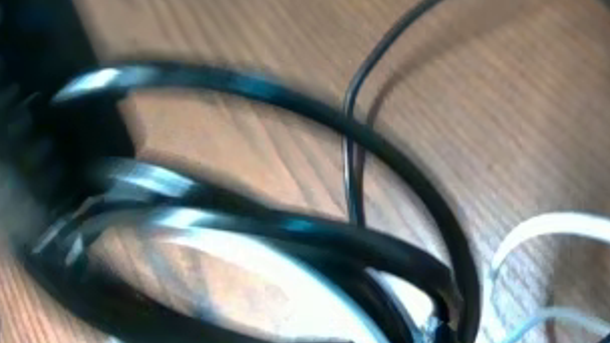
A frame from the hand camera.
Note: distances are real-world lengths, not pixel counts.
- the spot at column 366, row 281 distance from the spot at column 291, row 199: 0.20 meters
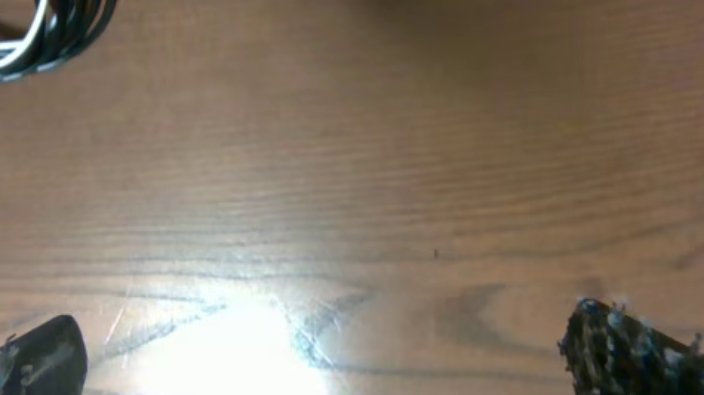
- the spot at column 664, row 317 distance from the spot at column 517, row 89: 0.16 meters
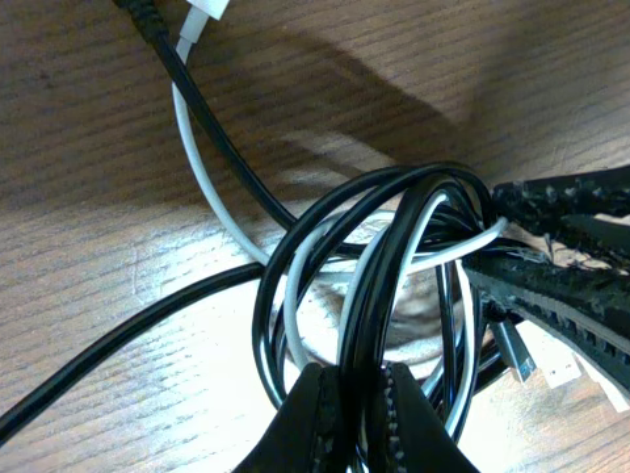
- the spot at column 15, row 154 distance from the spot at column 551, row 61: 0.16 meters
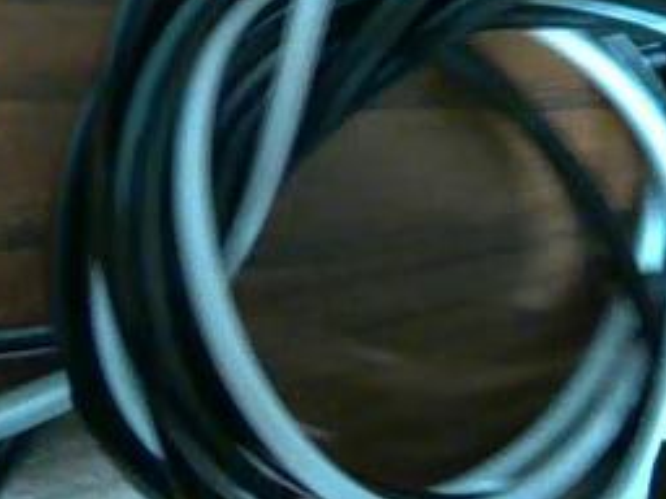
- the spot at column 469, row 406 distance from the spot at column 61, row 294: 0.06 meters
